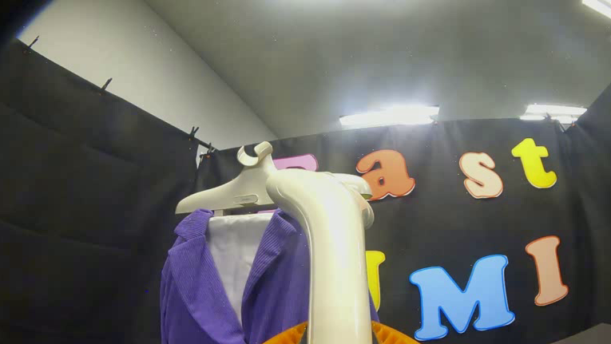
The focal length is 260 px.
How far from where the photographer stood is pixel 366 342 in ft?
0.29

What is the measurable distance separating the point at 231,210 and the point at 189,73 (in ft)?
6.93

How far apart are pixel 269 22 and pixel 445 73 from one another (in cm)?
183.1

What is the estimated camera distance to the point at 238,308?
0.32 metres

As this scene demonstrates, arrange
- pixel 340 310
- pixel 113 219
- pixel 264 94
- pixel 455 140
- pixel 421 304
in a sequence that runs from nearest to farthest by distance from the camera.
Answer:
1. pixel 340 310
2. pixel 421 304
3. pixel 113 219
4. pixel 455 140
5. pixel 264 94

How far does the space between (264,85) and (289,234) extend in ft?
9.22

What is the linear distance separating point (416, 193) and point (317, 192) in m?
0.85

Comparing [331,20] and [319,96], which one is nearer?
[331,20]

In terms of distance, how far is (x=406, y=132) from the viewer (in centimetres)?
109.0

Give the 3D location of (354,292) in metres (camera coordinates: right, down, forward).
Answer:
(0.022, 0.064, 0.109)

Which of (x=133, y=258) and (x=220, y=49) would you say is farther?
(x=220, y=49)

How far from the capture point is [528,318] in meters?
0.48

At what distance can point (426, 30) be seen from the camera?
6.064 ft

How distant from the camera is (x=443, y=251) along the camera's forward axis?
2.458 feet

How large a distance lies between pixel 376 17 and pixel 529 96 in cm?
218.6

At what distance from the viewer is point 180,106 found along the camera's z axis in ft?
5.96

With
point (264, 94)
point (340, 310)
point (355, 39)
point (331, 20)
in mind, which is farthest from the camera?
point (264, 94)

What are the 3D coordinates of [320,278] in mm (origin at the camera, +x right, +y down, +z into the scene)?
(6, 60, 118)

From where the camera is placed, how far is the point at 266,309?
295 millimetres

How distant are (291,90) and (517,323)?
304.1cm

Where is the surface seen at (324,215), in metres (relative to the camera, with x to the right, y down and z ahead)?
(0.011, 0.028, 0.147)

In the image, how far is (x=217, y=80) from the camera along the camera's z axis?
2.49 m
